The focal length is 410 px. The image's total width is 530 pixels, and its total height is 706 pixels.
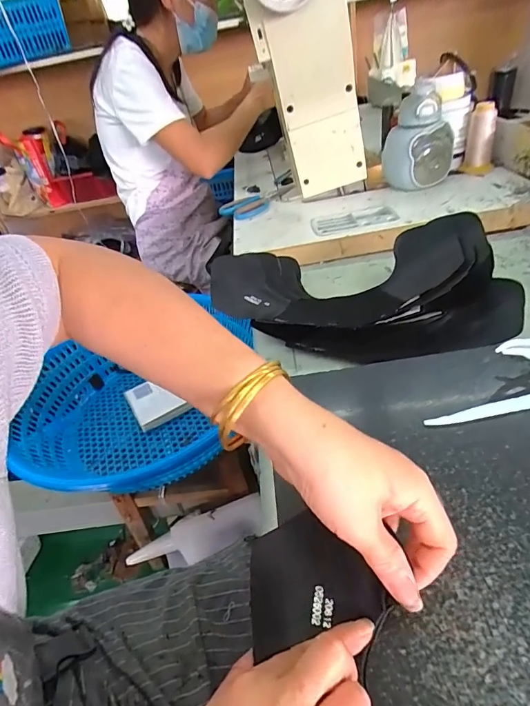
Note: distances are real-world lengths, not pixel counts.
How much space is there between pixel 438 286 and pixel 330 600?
0.360 metres

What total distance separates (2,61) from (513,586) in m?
2.253

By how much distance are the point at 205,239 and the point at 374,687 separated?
3.508 feet

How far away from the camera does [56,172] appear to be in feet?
6.054

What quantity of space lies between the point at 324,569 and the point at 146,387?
28.83 inches

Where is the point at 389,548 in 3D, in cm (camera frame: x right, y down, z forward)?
(6.6, 10.4, 21.6)

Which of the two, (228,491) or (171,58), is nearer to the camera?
(228,491)

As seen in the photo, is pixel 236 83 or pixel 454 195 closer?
pixel 454 195

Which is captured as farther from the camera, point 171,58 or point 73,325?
point 171,58

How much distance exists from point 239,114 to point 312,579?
3.430 ft

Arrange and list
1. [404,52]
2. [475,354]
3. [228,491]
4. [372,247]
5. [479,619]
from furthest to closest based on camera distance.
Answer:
[404,52] > [228,491] > [372,247] > [475,354] > [479,619]

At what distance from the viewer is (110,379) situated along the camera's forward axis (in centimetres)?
99.6

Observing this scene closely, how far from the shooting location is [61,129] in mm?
1924

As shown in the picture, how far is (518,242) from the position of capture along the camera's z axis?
2.181ft

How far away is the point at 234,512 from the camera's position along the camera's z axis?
2.747 ft

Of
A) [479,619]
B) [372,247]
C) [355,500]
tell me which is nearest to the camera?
[355,500]

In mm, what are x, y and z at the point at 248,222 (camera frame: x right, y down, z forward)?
(-32, -256, 794)

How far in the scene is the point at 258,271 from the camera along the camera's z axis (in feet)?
1.855

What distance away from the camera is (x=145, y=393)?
916 mm

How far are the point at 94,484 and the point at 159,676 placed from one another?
1.034 feet

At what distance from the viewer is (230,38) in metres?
1.747

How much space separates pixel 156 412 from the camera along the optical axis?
0.850m

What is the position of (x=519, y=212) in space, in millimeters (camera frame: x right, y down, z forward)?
(422, -232, 672)
